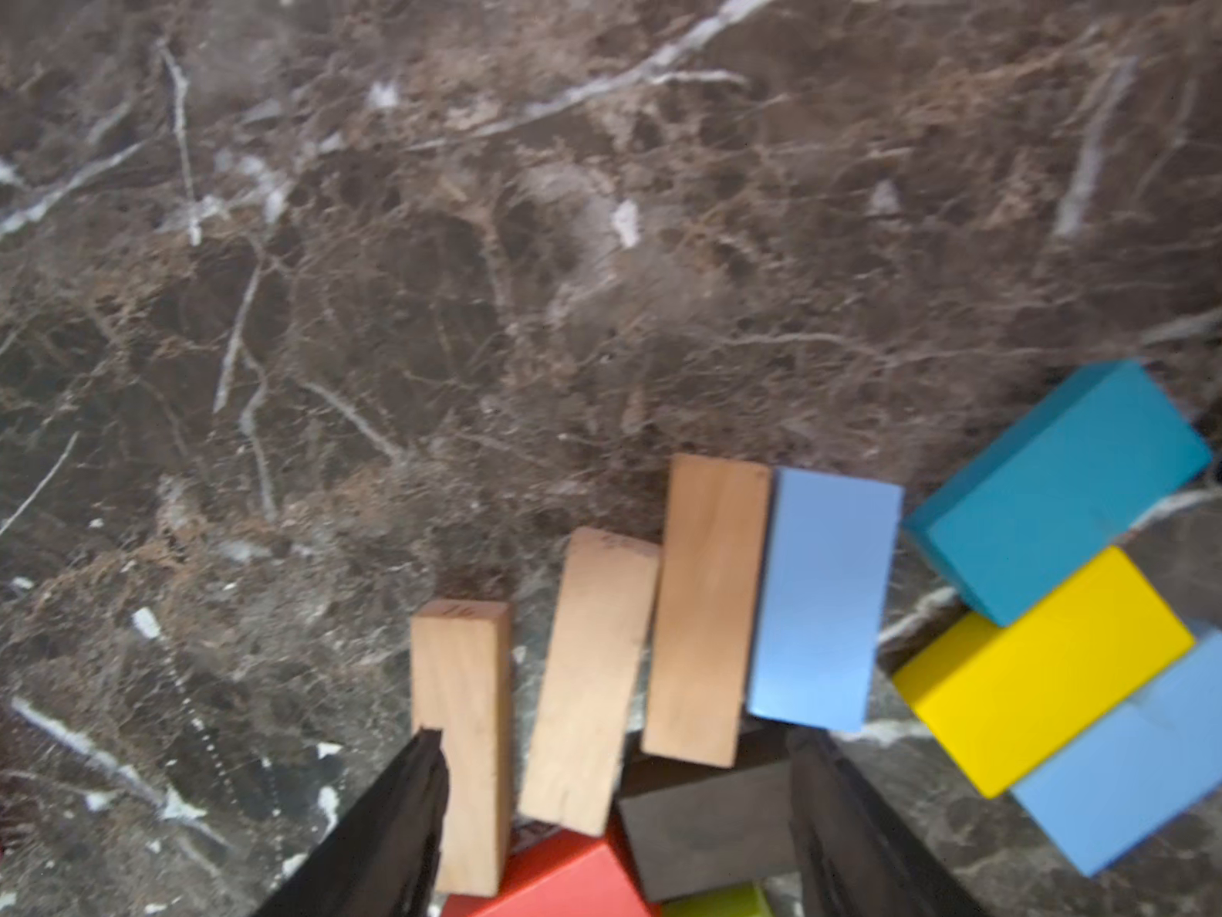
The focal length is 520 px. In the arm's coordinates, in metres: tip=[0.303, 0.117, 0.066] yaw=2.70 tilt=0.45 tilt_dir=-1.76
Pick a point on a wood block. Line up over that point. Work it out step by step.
Wood block: pixel (607, 590)
Going straight down, the gripper lands at: (636, 665)
Gap right in the picture ≈ -0.008 m
Gap up in the picture ≈ 0.019 m
Picture right, in the arm's axes = (cos(yaw), sin(yaw)) = (cos(2.70), sin(2.70)) = (-0.904, 0.427)
Picture up, in the arm's axes = (-sin(yaw), cos(yaw)) = (-0.427, -0.904)
Move = gap right × picture right + gap up × picture up = -0.008 × (-0.904, 0.427) + 0.019 × (-0.427, -0.904) = (-0.001, -0.021) m
Target = tip + move = (0.303, 0.117) + (-0.001, -0.021) = (0.302, 0.096) m
Length of the move = √((-0.001)² + (-0.021)²) = 0.021 m
Lined up before the move (within 0.02 m)? 0.021 ≥ 0.02, so no
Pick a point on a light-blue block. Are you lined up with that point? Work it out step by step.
Light-blue block: pixel (833, 519)
Going straight down, the gripper lands at: (636, 665)
Gap right in the picture ≈ 0.049 m
Gap up in the picture ≈ 0.037 m
Picture right, in the arm's axes = (cos(yaw), sin(yaw)) = (cos(2.70), sin(2.70)) = (-0.904, 0.427)
Picture up, in the arm's axes = (-sin(yaw), cos(yaw)) = (-0.427, -0.904)
Move = gap right × picture right + gap up × picture up = 0.049 × (-0.904, 0.427) + 0.037 × (-0.427, -0.904) = (-0.060, -0.013) m
Target = tip + move = (0.303, 0.117) + (-0.060, -0.013) = (0.243, 0.104) m
Length of the move = √((-0.060)² + (-0.013)²) = 0.061 m
Lined up (within 0.02 m)? 0.061 ≥ 0.02, so no
